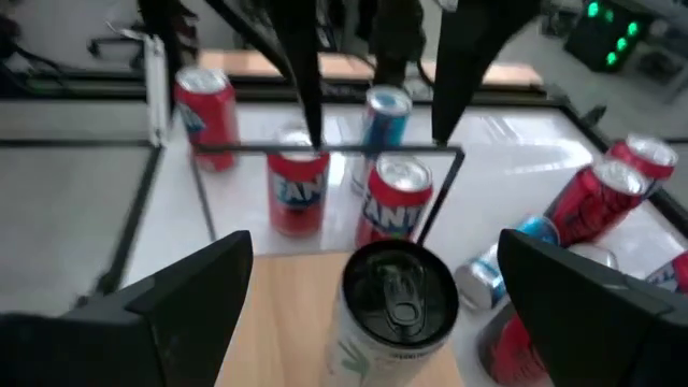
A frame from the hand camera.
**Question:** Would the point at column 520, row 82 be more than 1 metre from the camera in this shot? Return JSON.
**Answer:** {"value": false}

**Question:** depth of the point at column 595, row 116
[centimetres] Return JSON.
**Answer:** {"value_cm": 65.9}

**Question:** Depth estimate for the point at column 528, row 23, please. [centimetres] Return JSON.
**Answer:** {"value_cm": 16.4}

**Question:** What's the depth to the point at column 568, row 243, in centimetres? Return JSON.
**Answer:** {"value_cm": 40.8}

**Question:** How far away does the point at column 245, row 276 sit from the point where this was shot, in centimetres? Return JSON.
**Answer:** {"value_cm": 9.9}

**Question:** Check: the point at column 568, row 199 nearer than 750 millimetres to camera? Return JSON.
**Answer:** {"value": true}

